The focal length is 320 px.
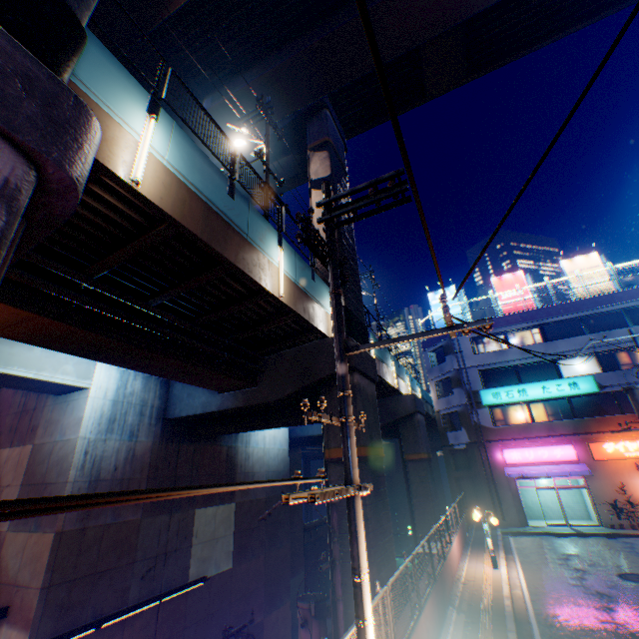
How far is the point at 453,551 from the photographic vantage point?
14516mm

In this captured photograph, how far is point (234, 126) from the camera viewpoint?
13.9 meters

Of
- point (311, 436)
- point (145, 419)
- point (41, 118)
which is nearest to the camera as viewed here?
point (41, 118)

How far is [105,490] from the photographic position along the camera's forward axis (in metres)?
12.4

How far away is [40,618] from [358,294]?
53.8 ft

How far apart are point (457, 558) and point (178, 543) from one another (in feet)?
42.7

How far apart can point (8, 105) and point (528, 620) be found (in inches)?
657

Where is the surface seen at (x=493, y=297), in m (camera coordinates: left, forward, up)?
(-17.16, 31.47, 2.21)

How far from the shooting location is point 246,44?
17.7 metres

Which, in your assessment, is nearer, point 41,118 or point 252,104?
point 41,118

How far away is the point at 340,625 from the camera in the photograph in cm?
853

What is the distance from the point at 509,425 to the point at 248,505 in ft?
66.2

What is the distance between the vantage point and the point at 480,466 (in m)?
24.8

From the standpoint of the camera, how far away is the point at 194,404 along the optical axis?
14.9m

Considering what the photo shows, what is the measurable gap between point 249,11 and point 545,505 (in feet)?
124

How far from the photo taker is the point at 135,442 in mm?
13844

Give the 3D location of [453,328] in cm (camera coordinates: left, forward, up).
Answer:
(-194, 462, -14)

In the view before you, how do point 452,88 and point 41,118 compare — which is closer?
point 41,118

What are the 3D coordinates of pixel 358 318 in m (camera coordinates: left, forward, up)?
(-1.90, 15.41, 0.07)

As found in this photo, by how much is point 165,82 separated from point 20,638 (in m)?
25.7

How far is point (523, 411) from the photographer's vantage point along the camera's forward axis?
2538cm

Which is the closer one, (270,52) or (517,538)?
(270,52)

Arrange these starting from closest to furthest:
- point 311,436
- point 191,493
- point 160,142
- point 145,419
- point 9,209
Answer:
point 191,493 → point 9,209 → point 160,142 → point 145,419 → point 311,436
